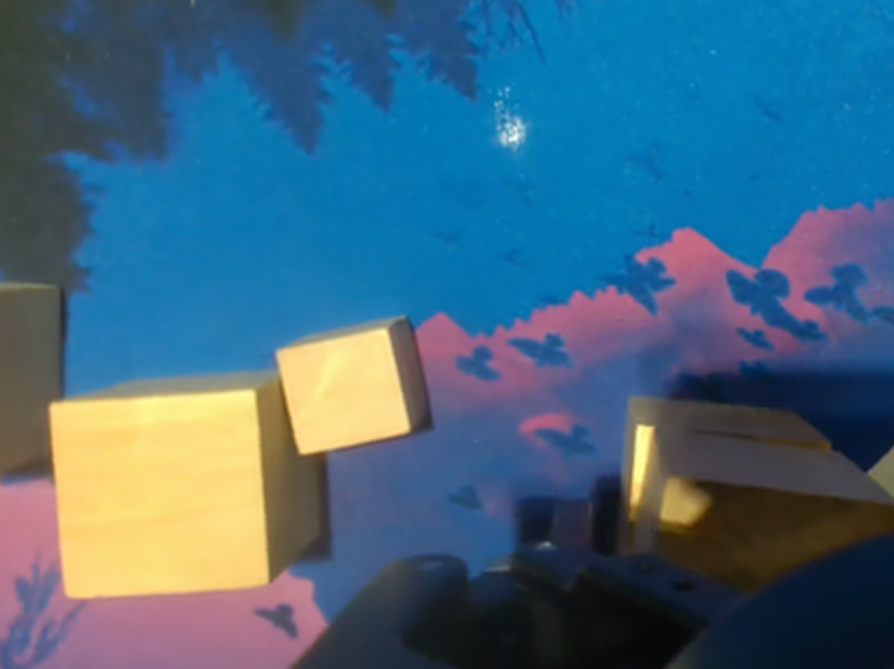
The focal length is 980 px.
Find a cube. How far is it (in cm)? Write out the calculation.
Position in the image: (189, 486)
Endpoints: (57, 494), (321, 475)
Size in pixels = √((321 − 57)² + (494 − 475)²) = 265 px
Real size ≈ 6.6 cm
Depth = focal length × real size / size in pixels = 980 × 6.6 / 265 = 24.4 cm
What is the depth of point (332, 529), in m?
0.287
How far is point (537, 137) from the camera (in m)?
0.283
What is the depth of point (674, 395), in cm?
28.7
